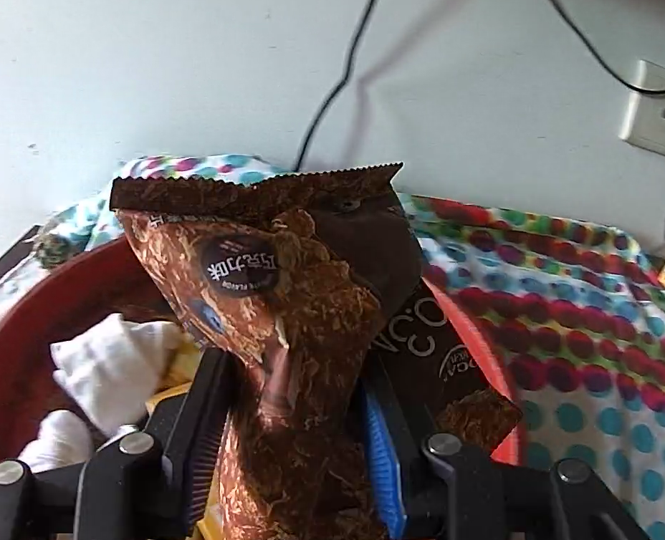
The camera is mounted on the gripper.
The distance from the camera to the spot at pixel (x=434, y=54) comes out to 0.356 meters.
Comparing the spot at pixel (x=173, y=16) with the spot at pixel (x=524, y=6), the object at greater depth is the spot at pixel (x=173, y=16).
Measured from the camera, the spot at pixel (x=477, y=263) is 0.379 meters away.
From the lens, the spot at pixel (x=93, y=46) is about 0.406 meters away.
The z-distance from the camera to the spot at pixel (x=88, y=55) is 0.414 meters.
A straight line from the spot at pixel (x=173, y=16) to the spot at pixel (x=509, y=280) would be 0.412 meters long.
